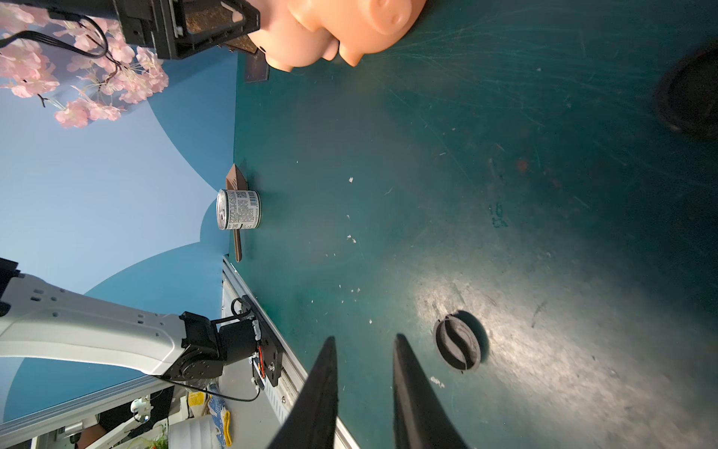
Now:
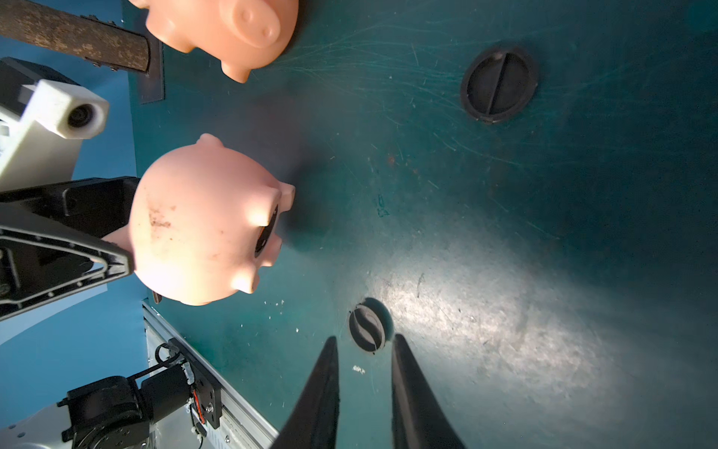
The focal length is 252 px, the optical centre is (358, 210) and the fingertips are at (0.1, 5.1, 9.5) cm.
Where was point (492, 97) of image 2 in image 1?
[712, 102]
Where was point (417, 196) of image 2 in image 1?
[553, 213]
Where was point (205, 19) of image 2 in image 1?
[342, 3]
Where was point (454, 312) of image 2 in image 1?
[585, 358]
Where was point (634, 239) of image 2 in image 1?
out of view
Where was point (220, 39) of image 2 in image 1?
[349, 23]
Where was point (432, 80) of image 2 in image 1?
[604, 76]
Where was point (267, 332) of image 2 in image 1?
[338, 314]
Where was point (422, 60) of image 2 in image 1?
[593, 50]
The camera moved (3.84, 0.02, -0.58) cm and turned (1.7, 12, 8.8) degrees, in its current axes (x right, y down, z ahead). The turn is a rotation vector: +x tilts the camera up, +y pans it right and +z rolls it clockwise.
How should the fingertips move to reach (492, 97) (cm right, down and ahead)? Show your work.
Same point in image 1: (712, 102)
Lens distortion: small
Corrected for the turn = (712, 102) rotated by (-1.7, -12, -8.8) degrees = (572, 94)
Shift in x = 572 - 492 = 80 px
Pixels from centre = 572 - 358 = 214 px
Depth = (focal length × move right - pixels from centre × move ahead) / shift = (252 × 3.84 - 214 × (-0.58)) / 80 = (967.68 - (-124.12)) / 80 = 1091.8 / 80 = 13.6 cm
Right of the camera ≈ 7.2 cm
Down from the camera ≈ -5.6 cm
From the fingertips = (right, down, depth) - fingertips = (7.2, -5.6, 13.6) - (0.1, 5.1, 9.5) = (7.1, -10.7, 4.1) cm
Between the fingers? no
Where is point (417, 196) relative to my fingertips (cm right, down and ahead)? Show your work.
Same point in image 1: (553, 213)
Lens distortion: small
Corrected for the turn = (553, 213) rotated by (-1.7, -12, -8.8) degrees = (478, 197)
Shift in x = 478 - 417 = 61 px
Pixels from centre = 478 - 358 = 120 px
Depth = (focal length × move right - pixels from centre × move ahead) / shift = (252 × 3.84 - 120 × (-0.58)) / 61 = (967.68 - (-69.6)) / 61 = 1037.28 / 61 = 17.0 cm
Right of the camera = (x - centre x) × depth / focal length = (417 - 358) × 17.0 / 252 = 4.0 cm
Down from the camera = (y - centre y) × depth / focal length = (196 - 210) × 17.0 / 252 = -0.9 cm
From the fingertips = (right, down, depth) - fingertips = (4.0, -0.9, 17.0) - (0.1, 5.1, 9.5) = (3.9, -6.0, 7.5) cm
Between the fingers? no
